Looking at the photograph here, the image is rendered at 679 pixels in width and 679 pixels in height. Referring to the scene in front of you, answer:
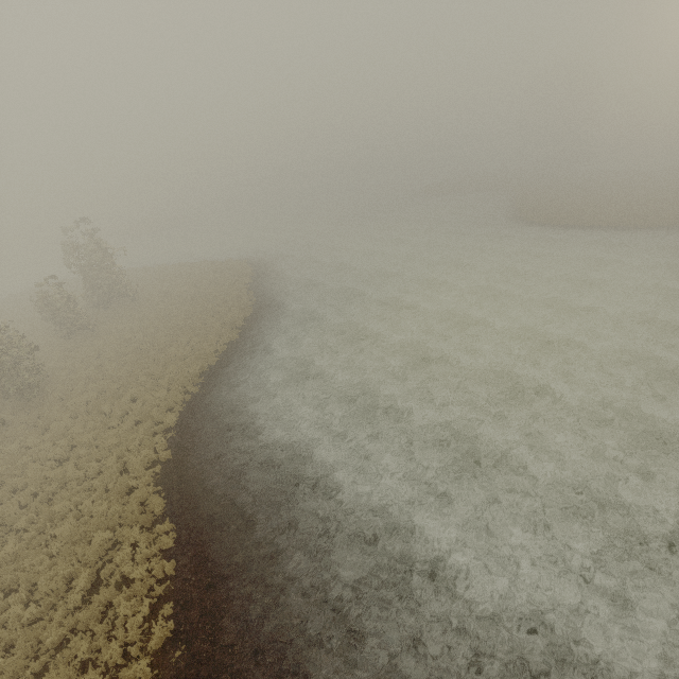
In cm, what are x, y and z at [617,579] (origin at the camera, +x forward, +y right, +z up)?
(968, 794, -685)

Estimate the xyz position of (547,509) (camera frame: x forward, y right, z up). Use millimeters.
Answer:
(11625, 7138, -5831)

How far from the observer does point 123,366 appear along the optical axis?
22141 mm

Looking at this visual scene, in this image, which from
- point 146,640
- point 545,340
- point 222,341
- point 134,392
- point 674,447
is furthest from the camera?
point 222,341

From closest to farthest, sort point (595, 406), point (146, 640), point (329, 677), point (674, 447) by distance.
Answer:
point (329, 677), point (146, 640), point (674, 447), point (595, 406)

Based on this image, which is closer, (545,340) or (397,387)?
(397,387)

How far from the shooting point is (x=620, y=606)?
9156mm

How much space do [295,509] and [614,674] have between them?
9.44 meters

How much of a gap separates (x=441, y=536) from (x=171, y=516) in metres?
9.83

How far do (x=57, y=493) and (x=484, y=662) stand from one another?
16.3 metres

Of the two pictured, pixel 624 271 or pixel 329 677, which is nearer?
pixel 329 677

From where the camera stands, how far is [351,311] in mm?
26516

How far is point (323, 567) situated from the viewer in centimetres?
1072

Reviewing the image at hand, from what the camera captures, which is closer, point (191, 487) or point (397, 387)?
point (191, 487)

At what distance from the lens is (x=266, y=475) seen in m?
13.9

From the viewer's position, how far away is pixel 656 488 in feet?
39.0

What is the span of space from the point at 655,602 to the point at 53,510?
20.0 metres

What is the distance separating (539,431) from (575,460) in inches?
68.0

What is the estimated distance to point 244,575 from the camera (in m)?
10.7

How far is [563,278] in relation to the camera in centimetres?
2766

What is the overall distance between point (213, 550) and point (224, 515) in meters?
1.25

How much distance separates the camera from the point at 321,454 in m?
14.6
